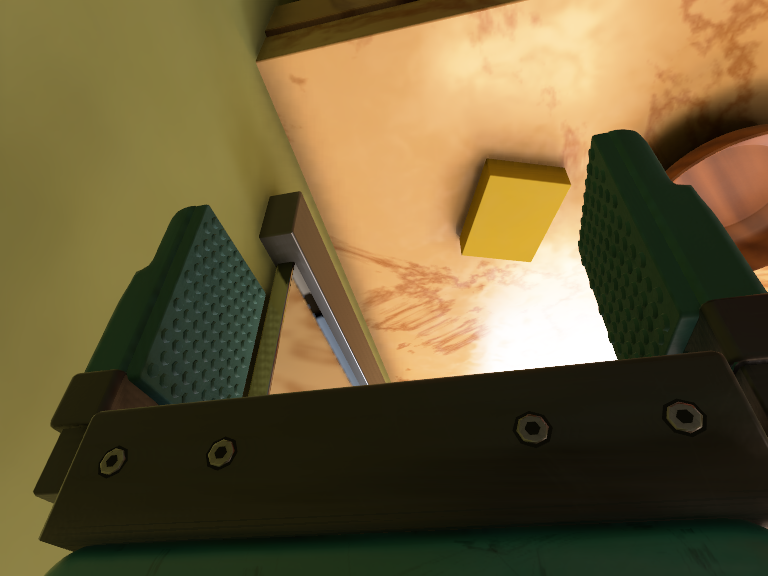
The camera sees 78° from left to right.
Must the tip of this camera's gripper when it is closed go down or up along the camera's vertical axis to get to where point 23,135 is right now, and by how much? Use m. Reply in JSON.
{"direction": "up", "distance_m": 0.038}

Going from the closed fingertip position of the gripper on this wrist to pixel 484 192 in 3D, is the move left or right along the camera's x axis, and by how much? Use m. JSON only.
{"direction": "right", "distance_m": 0.093}

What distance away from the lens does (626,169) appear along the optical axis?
0.098 meters

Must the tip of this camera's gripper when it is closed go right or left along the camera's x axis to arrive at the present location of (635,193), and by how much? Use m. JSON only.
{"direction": "right", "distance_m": 0.044}

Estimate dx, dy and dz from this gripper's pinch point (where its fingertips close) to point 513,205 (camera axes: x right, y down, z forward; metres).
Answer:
(0.124, -0.065, 0.342)

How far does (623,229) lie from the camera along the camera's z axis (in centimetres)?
9.3

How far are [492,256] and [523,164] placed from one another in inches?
4.22

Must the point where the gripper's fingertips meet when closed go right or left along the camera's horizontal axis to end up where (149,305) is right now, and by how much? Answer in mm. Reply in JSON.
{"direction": "left", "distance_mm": 55}

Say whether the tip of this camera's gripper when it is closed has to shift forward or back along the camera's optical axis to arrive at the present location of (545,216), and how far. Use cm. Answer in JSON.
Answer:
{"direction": "forward", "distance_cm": 35.2}

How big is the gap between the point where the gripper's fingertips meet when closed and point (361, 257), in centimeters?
44.2

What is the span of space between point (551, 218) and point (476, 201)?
0.257 ft

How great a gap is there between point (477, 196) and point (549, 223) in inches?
3.16

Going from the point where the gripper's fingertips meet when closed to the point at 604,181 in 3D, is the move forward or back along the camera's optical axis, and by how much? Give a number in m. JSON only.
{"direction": "back", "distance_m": 0.028}

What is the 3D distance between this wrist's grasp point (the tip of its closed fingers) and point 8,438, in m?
0.142

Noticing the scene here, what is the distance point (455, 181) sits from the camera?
485 mm

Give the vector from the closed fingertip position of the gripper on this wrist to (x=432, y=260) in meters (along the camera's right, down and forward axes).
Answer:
(0.054, -0.016, 0.443)

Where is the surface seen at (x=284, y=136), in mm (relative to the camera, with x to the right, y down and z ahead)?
(-93, -141, 442)

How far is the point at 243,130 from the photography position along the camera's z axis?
0.356 metres

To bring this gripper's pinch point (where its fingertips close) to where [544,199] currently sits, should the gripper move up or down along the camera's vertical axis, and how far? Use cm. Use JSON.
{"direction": "up", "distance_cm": 7.0}

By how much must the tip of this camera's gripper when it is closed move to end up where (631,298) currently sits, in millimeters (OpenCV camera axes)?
(45, 19, -35)
